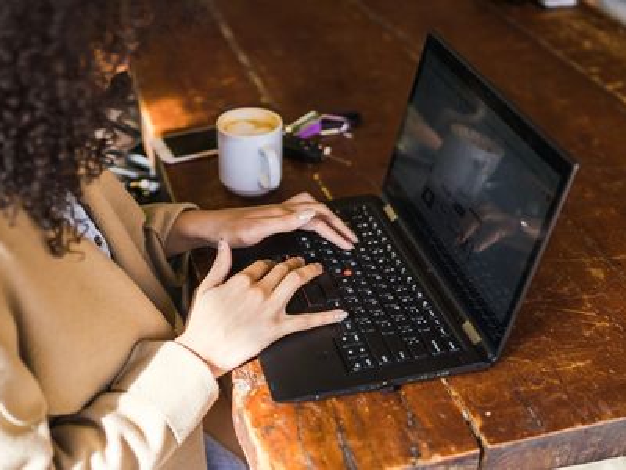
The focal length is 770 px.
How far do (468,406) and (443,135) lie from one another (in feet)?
1.16

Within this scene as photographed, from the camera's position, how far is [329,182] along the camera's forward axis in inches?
46.6

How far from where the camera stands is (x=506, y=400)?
31.3 inches

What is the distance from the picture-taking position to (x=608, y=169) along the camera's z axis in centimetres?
120

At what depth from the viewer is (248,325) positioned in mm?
841

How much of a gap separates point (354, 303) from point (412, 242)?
0.52 feet

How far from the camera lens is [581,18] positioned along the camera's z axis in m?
1.75

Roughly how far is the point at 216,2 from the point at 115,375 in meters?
1.25

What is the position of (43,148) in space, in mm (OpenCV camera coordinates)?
(-238, -77, 664)

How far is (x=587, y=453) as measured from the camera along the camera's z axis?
79 cm

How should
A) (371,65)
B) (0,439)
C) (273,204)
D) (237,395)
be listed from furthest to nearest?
1. (371,65)
2. (273,204)
3. (237,395)
4. (0,439)

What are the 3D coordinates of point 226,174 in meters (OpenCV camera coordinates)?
(-0.13, -0.09, 1.15)

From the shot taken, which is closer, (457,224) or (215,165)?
(457,224)

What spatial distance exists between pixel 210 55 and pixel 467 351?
98 centimetres

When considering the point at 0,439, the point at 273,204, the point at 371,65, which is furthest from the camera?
the point at 371,65

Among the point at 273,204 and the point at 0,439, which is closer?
the point at 0,439

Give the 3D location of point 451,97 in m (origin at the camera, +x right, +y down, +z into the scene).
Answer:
(0.17, -0.17, 0.97)

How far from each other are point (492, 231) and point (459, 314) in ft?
0.34

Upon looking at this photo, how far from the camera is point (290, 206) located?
1.05 metres

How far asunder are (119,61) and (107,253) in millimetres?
262

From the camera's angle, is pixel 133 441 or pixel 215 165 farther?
pixel 215 165

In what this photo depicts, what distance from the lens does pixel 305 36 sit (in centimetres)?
167

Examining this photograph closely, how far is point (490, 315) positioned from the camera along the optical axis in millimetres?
844
